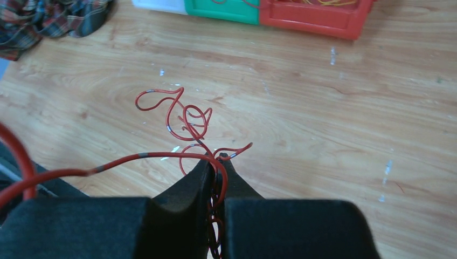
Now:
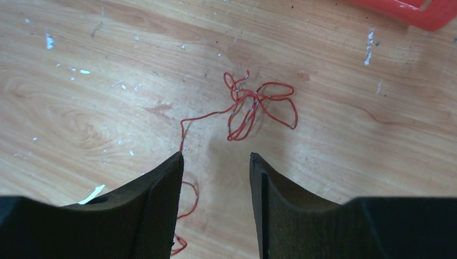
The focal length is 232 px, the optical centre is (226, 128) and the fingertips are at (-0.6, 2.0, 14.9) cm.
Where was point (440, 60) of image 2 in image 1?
[374, 58]
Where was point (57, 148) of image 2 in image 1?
[155, 127]
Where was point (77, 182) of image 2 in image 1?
[163, 145]
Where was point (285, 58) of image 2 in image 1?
[285, 66]
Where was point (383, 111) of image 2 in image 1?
[345, 87]
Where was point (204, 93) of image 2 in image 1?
[241, 89]
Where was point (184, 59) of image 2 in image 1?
[231, 72]
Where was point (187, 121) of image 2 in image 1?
[231, 104]
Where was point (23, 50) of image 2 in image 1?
[147, 78]
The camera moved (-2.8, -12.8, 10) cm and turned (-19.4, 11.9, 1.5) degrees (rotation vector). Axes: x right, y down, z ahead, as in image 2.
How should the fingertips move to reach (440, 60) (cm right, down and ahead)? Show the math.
Match in image 1: (374, 58)
Lens distortion: small
Corrected for the turn = (374, 58) rotated by (19.4, -11.9, -1.5) degrees = (329, -31)
Disparity in x = 329 - 440 = -111 px
Pixels from centre = 329 - 226 = 103 px
Depth = (focal length × move right - pixels from centre × move ahead) / disparity = (232 × (-2.8) - 103 × 10) / (-111) = (-649.6 - 1030) / (-111) = -1679.6 / (-111) = 15.1 cm
Right of the camera ≈ 14.1 cm
Down from the camera ≈ -4.4 cm
Offset = (right, down, depth) - fingertips = (14.1, -4.4, 15.1) - (-0.6, 2.0, 14.9) = (14.7, -6.4, 0.2) cm
If I closed now, would that point be between the fingertips? no
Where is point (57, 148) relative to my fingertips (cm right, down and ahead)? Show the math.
Match in image 1: (155, 127)
Lens distortion: small
Corrected for the turn = (155, 127) rotated by (19.4, -11.9, -1.5) degrees = (90, 44)
Disparity in y = 44 - 148 = -104 px
Pixels from centre = 44 - 128 = -84 px
Depth = (focal length × move down - pixels from centre × move ahead) / disparity = (232 × (-12.8) - (-84) × 10) / (-104) = (-2969.6 - (-840)) / (-104) = -2129.6 / (-104) = 20.5 cm
Right of the camera ≈ -15.1 cm
Down from the camera ≈ 1.8 cm
Offset = (right, down, depth) - fingertips = (-15.1, 1.8, 20.5) - (-0.6, 2.0, 14.9) = (-14.5, -0.2, 5.6) cm
If I closed now, would that point be between the fingertips? no
